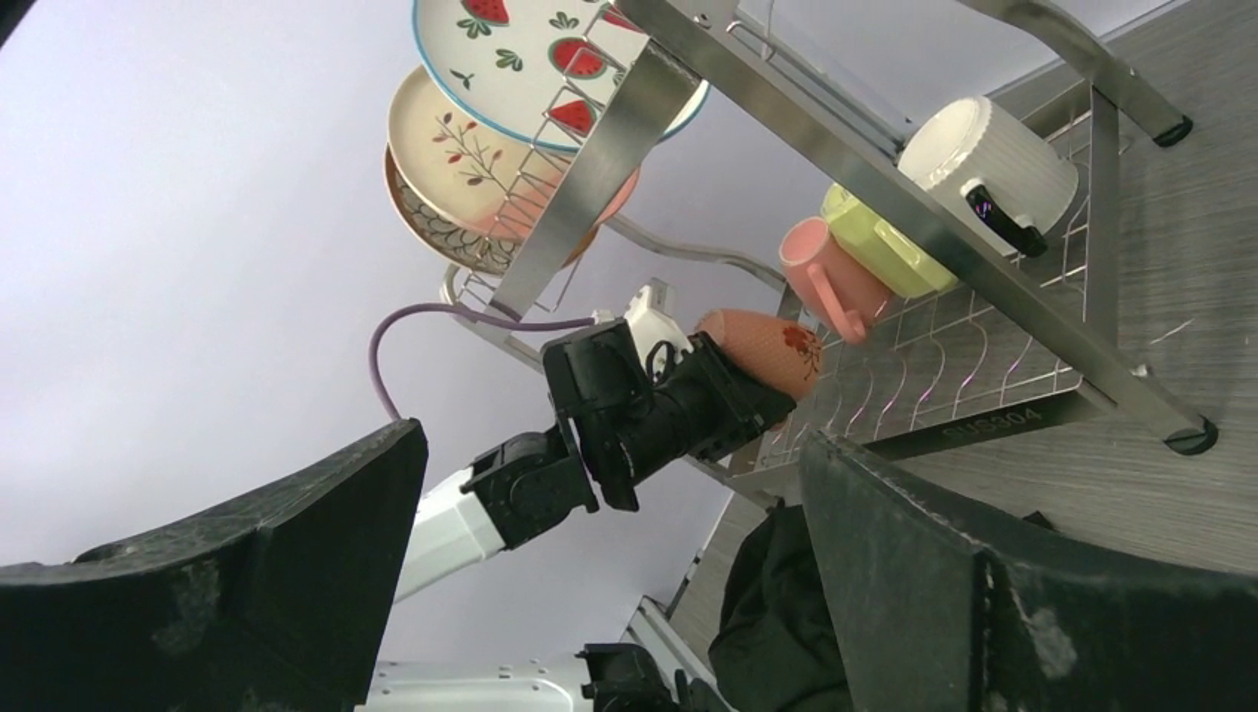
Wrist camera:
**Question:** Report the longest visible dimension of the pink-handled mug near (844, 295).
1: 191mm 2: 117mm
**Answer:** 2

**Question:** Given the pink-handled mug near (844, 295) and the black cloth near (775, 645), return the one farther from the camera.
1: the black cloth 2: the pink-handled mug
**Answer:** 2

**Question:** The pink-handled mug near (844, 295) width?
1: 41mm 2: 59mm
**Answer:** 2

